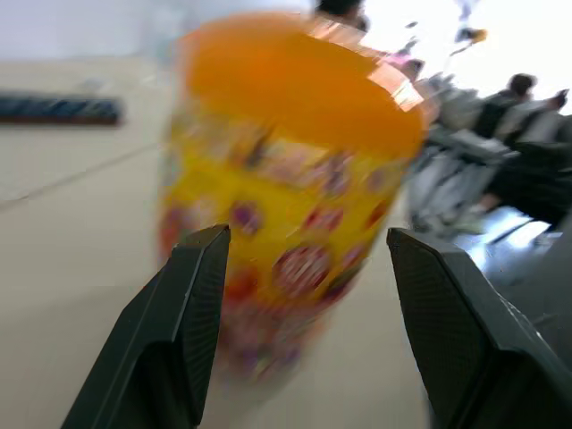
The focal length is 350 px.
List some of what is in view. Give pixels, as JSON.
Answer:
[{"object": "jar", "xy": [295, 179]}]

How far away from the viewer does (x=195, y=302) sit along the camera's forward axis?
6.7 cm

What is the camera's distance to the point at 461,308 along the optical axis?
6.4 centimetres

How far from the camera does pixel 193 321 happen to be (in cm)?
6.6

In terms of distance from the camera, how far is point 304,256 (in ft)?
0.452

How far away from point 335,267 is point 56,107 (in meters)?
0.412

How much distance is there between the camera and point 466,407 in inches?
2.52

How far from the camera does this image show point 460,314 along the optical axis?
2.54 inches

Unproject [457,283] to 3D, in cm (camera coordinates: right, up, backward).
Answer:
(3.3, -1.3, -6.7)

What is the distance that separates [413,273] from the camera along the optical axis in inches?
3.44

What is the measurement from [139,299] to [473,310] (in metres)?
0.061

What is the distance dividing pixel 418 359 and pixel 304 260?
0.064 metres

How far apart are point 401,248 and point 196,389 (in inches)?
2.47

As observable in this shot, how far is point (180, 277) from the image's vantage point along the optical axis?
0.225ft

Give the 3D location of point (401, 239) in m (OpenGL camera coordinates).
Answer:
(0.033, -0.006, -0.097)
